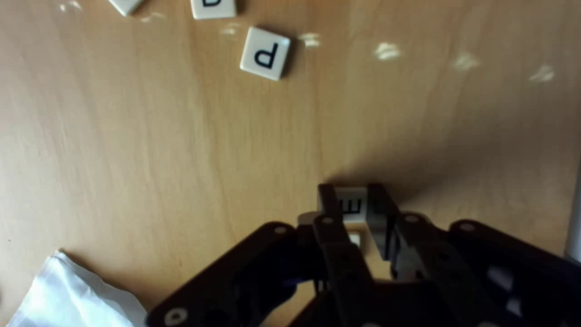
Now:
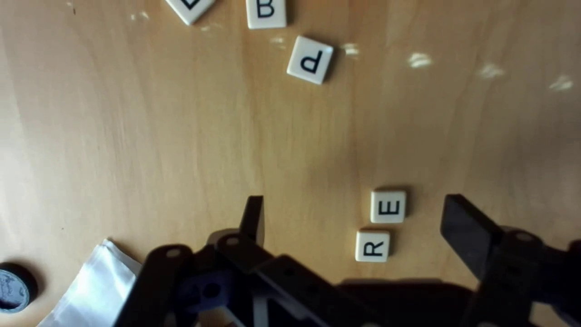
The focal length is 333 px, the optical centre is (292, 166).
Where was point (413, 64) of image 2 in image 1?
[380, 56]
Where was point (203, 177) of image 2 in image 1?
[157, 183]
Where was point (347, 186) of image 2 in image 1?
[312, 190]
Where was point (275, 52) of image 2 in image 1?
[227, 45]
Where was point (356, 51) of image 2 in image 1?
[316, 42]
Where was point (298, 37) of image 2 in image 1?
[251, 28]
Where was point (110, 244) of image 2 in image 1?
[63, 256]
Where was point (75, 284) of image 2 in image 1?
[28, 297]
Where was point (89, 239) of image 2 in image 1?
[39, 251]
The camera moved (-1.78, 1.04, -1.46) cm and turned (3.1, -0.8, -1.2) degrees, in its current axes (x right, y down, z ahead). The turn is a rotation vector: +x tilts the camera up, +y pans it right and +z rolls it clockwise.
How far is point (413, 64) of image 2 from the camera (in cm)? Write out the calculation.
In image 1: (380, 56)
Lens distortion: small
With the camera's turn undone = (380, 56) rotated by (-3.1, 0.8, 1.2) degrees = (386, 77)
Parallax in x = 386 − 413 = -27 px
Pixels from centre = 386 − 292 = 94 px
Depth = (focal length × move right − pixels from centre × move ahead) / parallax = (333 × (-1.78) − 94 × (-1.46)) / (-27) = (-592.74 − (-137.24)) / (-27) = -455.5 / (-27) = 16.9 cm
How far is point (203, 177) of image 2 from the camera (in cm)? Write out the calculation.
In image 1: (157, 183)
Lens distortion: small
With the camera's turn undone = (157, 183) rotated by (-3.1, 0.8, 1.2) degrees = (161, 198)
Parallax in x = 161 − 203 = -42 px
Pixels from centre = 161 − 292 = -131 px
Depth = (focal length × move right − pixels from centre × move ahead) / parallax = (333 × (-1.78) − (-131) × (-1.46)) / (-42) = (-592.74 − 191.26) / (-42) = -784 / (-42) = 18.7 cm
